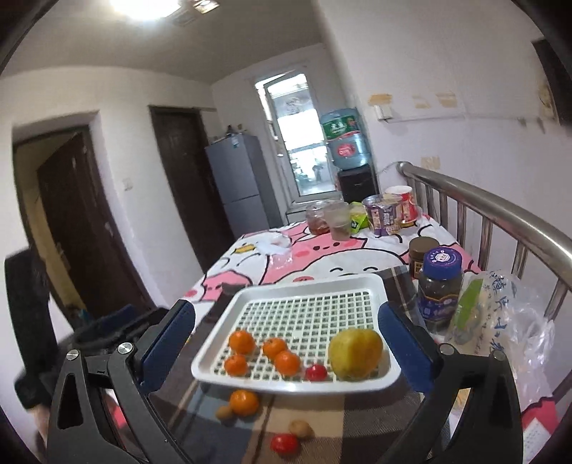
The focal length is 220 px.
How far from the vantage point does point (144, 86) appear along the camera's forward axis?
4.788ft

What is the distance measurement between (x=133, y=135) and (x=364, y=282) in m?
2.026

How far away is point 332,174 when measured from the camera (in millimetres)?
2925

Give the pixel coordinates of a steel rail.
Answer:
(501, 211)

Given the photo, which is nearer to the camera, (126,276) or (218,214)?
(126,276)

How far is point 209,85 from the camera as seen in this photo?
254.0 cm

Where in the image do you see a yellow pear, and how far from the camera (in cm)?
(355, 352), 22.1 cm

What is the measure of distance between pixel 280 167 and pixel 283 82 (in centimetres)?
126.6

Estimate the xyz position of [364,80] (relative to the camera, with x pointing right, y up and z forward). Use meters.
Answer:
(0.437, 0.862, 0.909)

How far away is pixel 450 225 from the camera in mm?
952

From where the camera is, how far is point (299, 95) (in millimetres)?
2564

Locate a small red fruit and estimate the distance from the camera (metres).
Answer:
[315,371], 0.246 metres

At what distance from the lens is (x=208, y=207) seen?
241.0cm

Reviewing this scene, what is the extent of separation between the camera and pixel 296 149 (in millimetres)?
2943

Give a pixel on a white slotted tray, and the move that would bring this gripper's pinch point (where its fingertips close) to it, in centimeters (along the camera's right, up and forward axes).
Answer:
[311, 286], offset (5.5, -6.2, 31.5)

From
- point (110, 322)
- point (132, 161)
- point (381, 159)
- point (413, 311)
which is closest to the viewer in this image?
point (110, 322)

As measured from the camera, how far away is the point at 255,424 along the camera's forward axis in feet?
0.695

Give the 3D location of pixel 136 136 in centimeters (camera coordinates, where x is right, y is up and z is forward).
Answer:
(-129.5, 89.6, 145.1)

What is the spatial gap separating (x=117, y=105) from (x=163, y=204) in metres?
1.052

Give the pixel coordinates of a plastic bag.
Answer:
(501, 314)

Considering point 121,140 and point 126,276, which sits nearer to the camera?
point 121,140

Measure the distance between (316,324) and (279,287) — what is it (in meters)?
0.131
